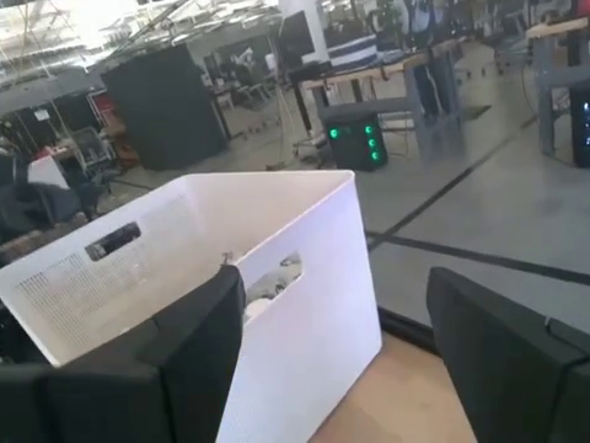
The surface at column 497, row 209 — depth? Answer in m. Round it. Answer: around 2.3 meters
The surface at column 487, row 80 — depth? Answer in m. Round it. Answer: around 4.1 meters
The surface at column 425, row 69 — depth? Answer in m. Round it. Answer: around 3.3 meters
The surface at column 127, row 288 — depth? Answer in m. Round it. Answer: around 0.6 meters
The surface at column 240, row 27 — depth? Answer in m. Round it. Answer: around 4.6 meters
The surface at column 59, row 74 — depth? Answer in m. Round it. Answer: around 4.6 meters
